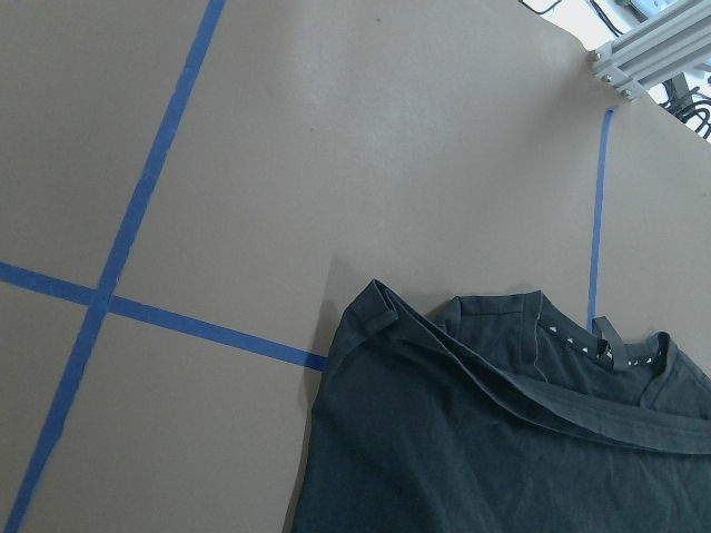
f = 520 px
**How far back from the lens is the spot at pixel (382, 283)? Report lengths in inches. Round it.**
around 14 inches

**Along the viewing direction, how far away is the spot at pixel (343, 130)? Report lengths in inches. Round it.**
around 16 inches

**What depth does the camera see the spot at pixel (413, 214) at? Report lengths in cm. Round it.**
around 41 centimeters

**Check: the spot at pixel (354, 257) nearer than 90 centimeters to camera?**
yes

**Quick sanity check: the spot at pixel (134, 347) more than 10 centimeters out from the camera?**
yes

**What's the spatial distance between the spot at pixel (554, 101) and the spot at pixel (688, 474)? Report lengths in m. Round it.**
around 0.39 meters

